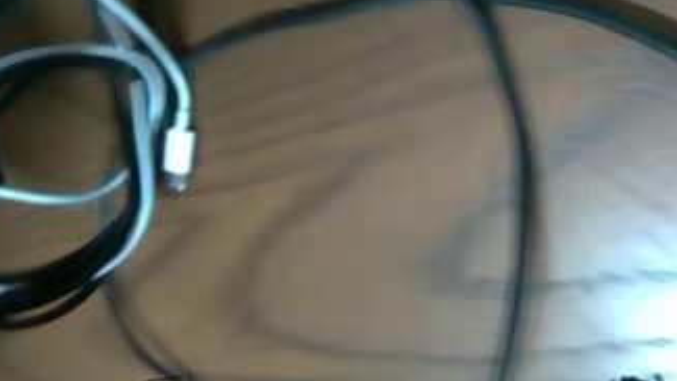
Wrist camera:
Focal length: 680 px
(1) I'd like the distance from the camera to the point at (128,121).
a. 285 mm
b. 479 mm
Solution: a
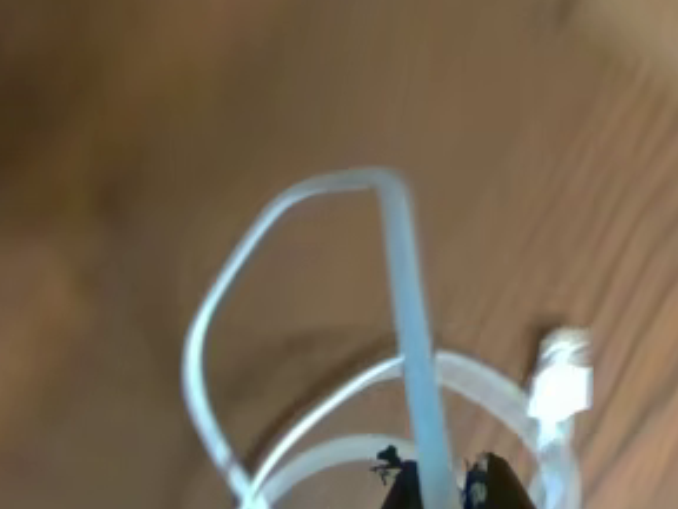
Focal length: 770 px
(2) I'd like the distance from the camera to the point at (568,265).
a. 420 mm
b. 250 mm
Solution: b
